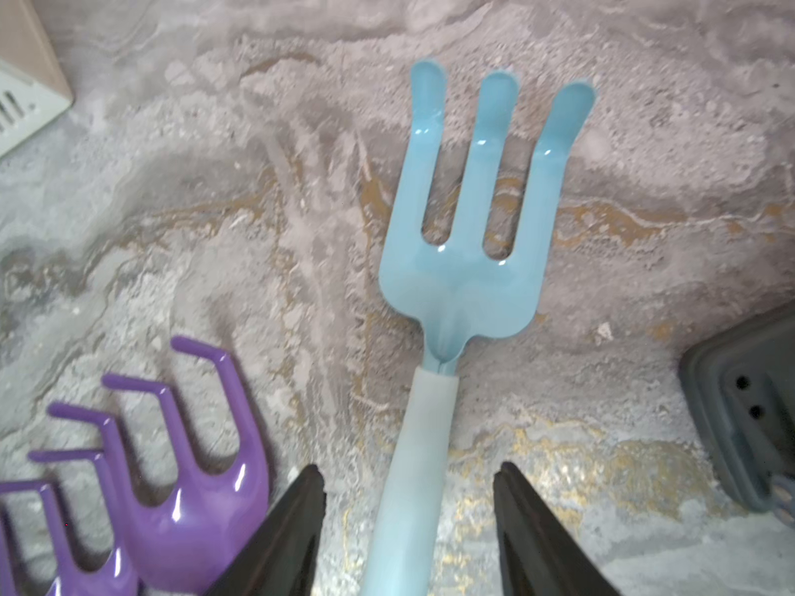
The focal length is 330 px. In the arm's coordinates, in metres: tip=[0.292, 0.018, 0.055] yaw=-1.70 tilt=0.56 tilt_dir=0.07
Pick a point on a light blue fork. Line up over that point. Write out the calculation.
Light blue fork: at (469, 294)
Where the gripper would land: (425, 443)
Offset right in the image: about 0.017 m
Offset up in the image: about 0.054 m
Image right, in the arm's axes = (cos(yaw), sin(yaw)) = (cos(-1.70), sin(-1.70)) = (-0.129, -0.992)
Image up, in the arm's axes = (-sin(yaw), cos(yaw)) = (0.992, -0.129)
Move = offset right * image right + offset up * image up = 0.017 * (-0.129, -0.992) + 0.054 * (0.992, -0.129) = (0.051, -0.024) m
New position = tip + move = (0.292, 0.018) + (0.051, -0.024) = (0.343, -0.006) m
Distance to move = sqrt(0.051^2 + (-0.024)^2) = 0.056 m
Lined up before moving (within 0.02 m)? 0.056 >= 0.02, so no
